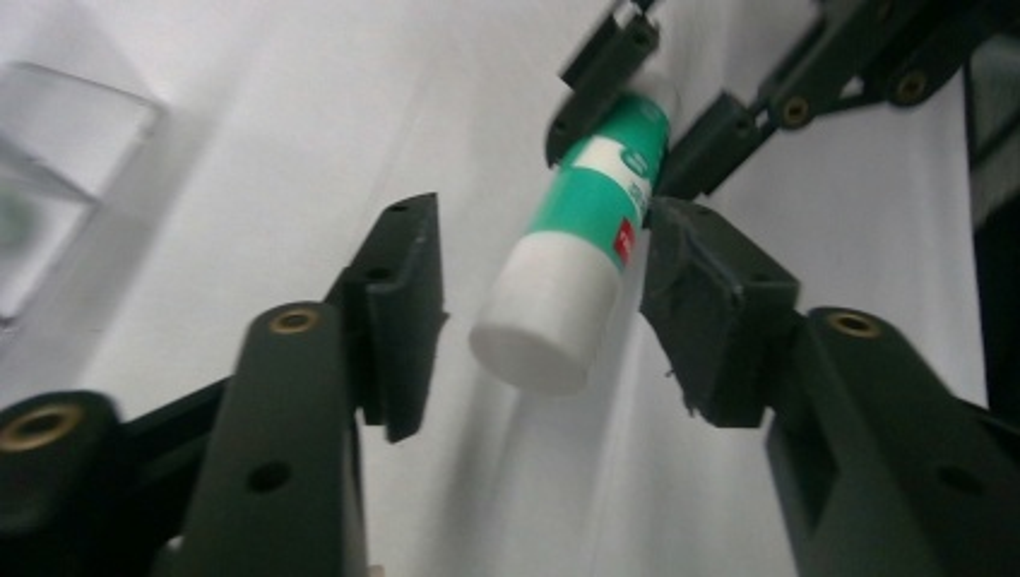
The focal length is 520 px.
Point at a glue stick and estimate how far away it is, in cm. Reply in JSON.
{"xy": [540, 325], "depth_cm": 9.8}
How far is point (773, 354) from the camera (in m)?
0.081
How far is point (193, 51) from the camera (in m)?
0.186
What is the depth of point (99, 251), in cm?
15.7
